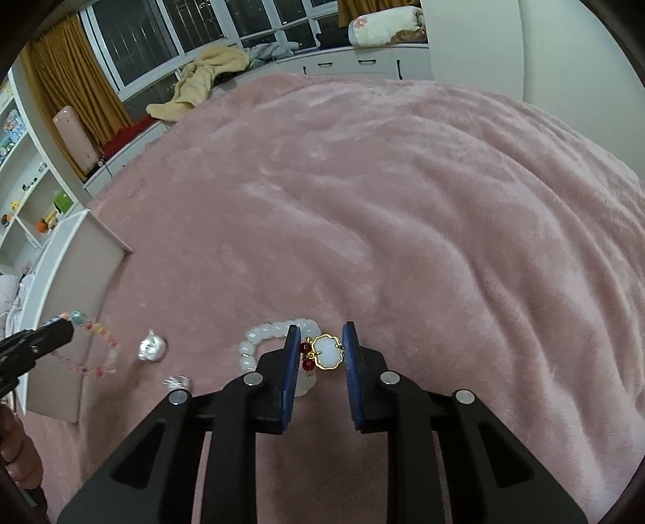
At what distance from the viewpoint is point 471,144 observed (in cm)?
20.1

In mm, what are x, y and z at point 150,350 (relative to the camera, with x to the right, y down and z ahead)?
(-157, 75, 176)

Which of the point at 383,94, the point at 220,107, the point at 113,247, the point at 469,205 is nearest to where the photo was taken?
the point at 469,205

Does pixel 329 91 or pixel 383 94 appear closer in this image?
pixel 383 94

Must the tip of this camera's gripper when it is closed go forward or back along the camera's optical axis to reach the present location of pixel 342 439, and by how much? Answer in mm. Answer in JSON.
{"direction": "back", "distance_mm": 22}

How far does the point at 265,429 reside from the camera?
0.211 feet

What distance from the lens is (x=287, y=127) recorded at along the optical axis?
362 mm

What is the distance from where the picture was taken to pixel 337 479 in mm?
93

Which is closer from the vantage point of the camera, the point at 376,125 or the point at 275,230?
the point at 275,230

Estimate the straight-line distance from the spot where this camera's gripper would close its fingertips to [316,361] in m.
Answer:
0.016

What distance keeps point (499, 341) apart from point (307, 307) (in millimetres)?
122

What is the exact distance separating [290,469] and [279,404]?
0.235 feet

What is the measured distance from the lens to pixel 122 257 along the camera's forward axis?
276 mm

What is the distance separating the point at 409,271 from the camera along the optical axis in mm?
153

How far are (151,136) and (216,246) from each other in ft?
5.388

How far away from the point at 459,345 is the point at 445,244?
0.231ft

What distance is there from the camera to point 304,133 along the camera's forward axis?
1.087 ft

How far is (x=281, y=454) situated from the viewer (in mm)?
107

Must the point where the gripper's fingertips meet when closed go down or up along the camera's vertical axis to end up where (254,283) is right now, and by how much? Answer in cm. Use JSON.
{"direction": "up", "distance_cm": 2.5}

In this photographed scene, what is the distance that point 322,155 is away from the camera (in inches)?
10.75

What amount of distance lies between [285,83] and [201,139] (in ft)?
0.986

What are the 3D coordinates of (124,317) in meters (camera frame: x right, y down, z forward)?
(-0.225, 0.057, 0.210)

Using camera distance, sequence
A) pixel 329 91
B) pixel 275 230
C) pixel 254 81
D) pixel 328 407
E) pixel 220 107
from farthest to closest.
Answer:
1. pixel 254 81
2. pixel 220 107
3. pixel 329 91
4. pixel 275 230
5. pixel 328 407

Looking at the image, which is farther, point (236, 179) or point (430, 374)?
point (236, 179)

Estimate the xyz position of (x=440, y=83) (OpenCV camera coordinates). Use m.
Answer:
(0.233, -0.368, 0.349)

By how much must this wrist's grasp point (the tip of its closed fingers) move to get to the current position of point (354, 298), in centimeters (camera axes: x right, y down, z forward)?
(1.9, -1.7, 2.7)

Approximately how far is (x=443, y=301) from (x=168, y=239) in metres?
0.297
